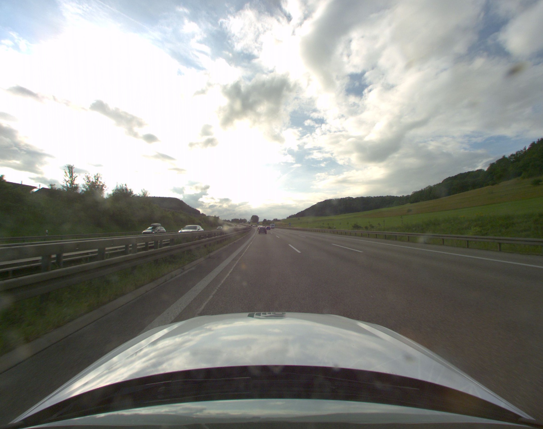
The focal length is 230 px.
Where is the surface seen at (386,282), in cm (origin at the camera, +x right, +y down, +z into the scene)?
(296, 174, 605)

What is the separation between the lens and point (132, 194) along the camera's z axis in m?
53.6

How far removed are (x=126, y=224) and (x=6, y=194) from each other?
1729 cm

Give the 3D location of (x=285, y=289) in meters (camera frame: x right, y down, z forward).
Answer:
(0.31, 1.76, 5.45)

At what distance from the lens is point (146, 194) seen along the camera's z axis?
62570 mm

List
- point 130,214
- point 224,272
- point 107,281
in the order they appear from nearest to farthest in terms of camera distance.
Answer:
point 107,281 → point 224,272 → point 130,214

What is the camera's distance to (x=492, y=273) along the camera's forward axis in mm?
7092

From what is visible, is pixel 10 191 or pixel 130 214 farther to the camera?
pixel 130 214

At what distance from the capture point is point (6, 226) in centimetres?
2310

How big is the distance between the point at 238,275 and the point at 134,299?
119 inches

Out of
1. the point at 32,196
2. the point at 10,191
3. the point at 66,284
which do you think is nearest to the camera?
the point at 66,284

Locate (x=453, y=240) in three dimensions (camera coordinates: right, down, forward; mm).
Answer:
(13620, 1986, 17977)

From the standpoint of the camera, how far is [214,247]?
1472 centimetres

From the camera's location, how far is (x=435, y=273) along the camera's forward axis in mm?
7098

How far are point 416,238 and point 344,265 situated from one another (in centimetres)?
1727

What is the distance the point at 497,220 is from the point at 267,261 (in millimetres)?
20456

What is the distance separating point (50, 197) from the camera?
34.4 m

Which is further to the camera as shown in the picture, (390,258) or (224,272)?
(390,258)

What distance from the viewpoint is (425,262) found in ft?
30.1

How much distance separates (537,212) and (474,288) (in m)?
18.4

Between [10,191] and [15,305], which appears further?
[10,191]

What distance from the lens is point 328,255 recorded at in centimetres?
1151

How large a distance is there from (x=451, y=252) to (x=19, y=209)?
41148 mm
